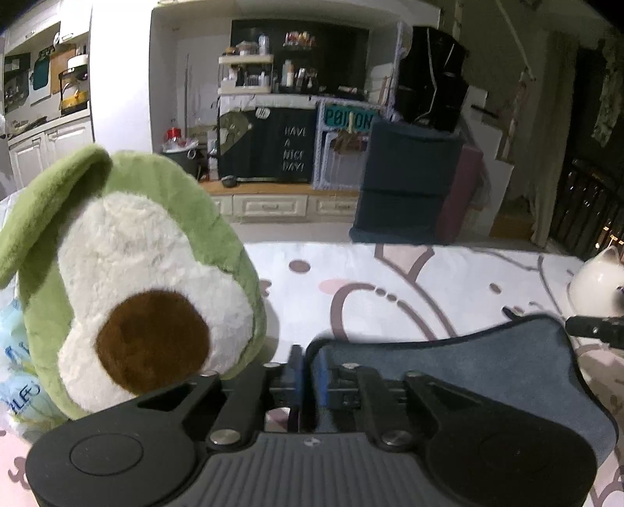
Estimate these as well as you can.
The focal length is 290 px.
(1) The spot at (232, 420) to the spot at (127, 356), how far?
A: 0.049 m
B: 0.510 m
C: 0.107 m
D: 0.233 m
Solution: C
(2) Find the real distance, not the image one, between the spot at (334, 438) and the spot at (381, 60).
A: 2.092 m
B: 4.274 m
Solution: A
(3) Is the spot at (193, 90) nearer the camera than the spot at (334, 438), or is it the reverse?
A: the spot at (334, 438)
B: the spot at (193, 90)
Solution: A
